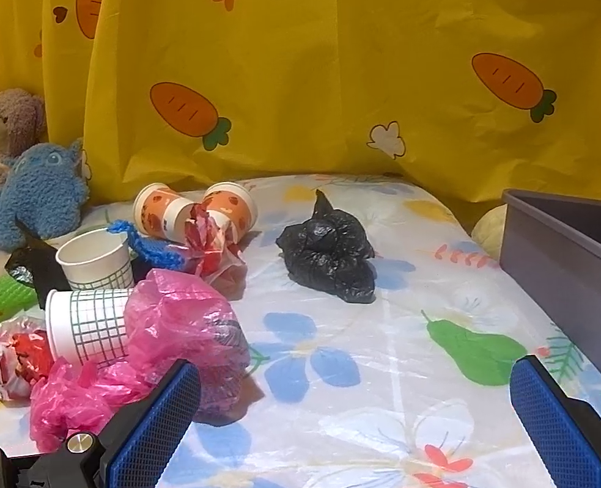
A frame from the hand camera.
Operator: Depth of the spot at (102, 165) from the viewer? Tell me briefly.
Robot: I'd estimate 565mm.
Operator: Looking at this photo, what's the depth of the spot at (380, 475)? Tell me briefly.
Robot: The spot at (380, 475) sits about 165mm away.
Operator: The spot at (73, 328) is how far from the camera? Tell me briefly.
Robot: The depth is 220mm.
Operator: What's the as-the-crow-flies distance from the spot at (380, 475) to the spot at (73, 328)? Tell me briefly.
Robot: Approximately 213mm.
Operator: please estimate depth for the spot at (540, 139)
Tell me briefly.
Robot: It's 555mm away.
